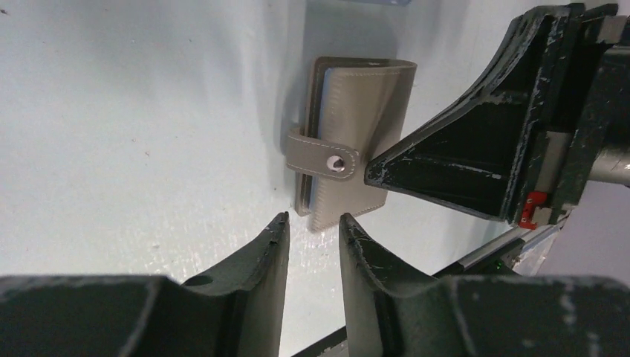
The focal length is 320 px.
depth to the snap strap at <328, 158>: 0.18 meters
estimated 3D distance, the point at <145, 33> to the flat grey-taupe folding card holder at <367, 111>: 0.12 meters
range to the point at <555, 132>: 0.14 meters
